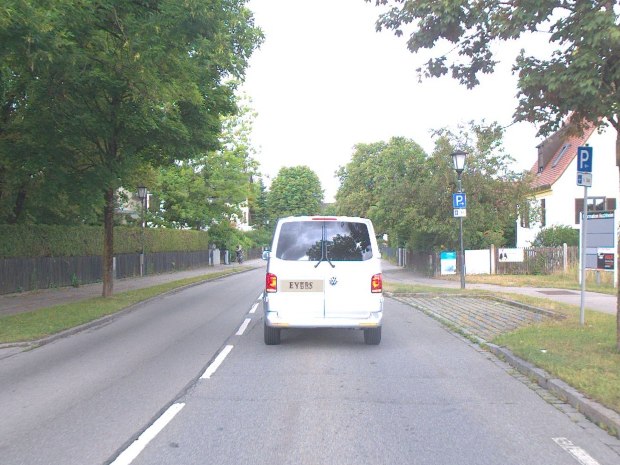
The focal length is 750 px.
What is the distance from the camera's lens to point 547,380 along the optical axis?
8400 millimetres

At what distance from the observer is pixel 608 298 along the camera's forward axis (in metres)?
18.8

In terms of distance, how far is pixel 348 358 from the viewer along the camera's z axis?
10.7 meters

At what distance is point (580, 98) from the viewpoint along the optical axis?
31.5 ft

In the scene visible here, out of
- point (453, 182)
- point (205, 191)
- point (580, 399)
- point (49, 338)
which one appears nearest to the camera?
point (580, 399)

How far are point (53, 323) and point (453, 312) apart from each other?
8676 millimetres

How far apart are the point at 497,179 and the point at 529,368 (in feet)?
72.6

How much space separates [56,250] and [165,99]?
12462 mm

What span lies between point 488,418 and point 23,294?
1998 cm

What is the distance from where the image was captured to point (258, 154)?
171ft

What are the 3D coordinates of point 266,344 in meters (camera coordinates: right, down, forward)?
(-0.67, 1.66, 11.71)

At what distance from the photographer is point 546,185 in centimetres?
3677

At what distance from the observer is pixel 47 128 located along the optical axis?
64.3ft

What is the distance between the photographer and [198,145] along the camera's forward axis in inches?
898

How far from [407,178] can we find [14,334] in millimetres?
22388

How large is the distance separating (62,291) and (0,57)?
56.4 feet

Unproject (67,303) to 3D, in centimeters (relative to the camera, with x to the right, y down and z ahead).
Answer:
(-679, 190, 2146)

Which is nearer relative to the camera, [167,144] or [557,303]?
[557,303]

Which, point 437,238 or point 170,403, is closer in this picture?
point 170,403

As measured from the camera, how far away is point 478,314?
1632cm

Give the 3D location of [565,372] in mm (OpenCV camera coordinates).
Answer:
(2862, 1502, 8315)

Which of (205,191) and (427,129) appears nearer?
(427,129)

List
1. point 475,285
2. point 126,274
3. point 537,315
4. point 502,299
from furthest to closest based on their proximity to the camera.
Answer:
point 126,274 → point 475,285 → point 502,299 → point 537,315
